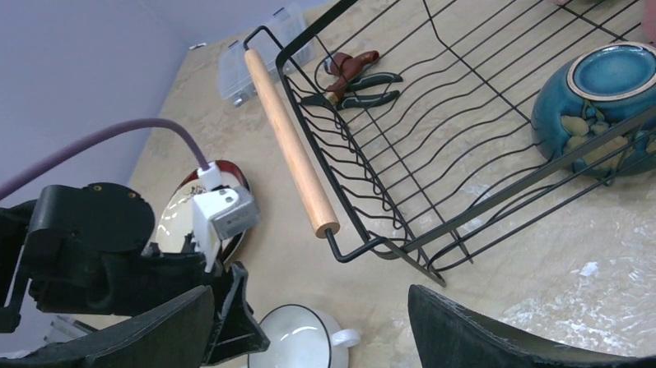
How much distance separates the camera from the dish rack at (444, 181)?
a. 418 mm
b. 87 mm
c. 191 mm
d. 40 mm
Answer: a.
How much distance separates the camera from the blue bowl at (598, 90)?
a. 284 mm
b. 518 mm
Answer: a.
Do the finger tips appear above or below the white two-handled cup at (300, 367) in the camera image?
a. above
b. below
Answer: a.
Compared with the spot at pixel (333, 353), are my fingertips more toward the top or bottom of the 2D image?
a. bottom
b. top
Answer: b.
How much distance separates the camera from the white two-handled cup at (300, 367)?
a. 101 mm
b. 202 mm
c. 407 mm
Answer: c.
